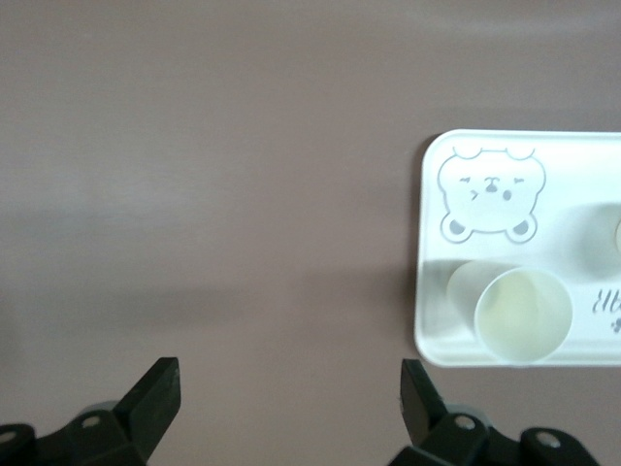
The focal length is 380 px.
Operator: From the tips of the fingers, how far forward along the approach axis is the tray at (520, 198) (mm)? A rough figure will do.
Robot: 197 mm.
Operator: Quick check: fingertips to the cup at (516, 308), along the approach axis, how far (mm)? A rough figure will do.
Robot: 185 mm.
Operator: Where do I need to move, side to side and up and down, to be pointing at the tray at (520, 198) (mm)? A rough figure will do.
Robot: Right by 206 mm / up by 82 mm.
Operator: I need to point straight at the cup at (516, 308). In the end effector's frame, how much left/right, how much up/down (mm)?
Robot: Right by 200 mm / down by 21 mm.
